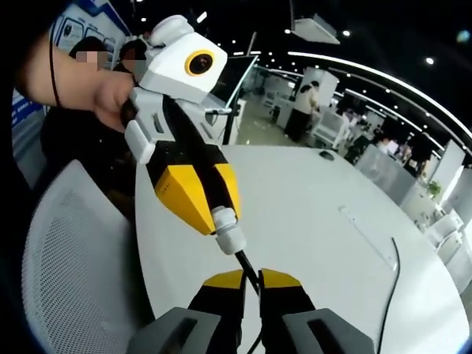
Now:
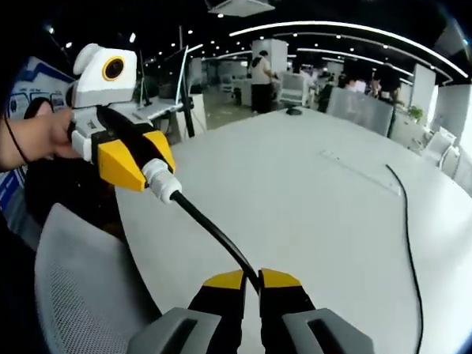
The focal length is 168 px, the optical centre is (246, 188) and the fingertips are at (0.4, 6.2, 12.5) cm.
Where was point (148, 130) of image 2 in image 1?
[219, 160]
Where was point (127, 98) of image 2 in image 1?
[198, 100]
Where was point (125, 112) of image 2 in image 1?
[194, 119]
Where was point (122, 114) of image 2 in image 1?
[192, 121]
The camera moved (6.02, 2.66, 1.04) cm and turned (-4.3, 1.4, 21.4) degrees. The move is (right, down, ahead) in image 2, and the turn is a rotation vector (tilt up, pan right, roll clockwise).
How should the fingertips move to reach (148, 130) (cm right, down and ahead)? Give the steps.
In image 1: (219, 160)
Lens distortion: too large to triangulate
Depth by eye ≈ 13.1 cm
Right of the camera ≈ -9.2 cm
Down from the camera ≈ -5.5 cm
Offset = (right, down, depth) - fingertips = (-9.2, -5.5, 13.1) - (0.4, 6.2, 12.5) = (-9.6, -11.7, 0.6) cm
Is that point where the fingertips would close? no
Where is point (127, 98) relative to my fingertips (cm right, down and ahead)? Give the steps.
In image 1: (198, 100)
Lens distortion: too large to triangulate
Depth by eye ≈ 14.2 cm
Right of the camera ≈ -14.3 cm
Down from the camera ≈ -10.9 cm
Offset = (right, down, depth) - fingertips = (-14.3, -10.9, 14.2) - (0.4, 6.2, 12.5) = (-14.7, -17.1, 1.7) cm
Is that point where the fingertips would close? no
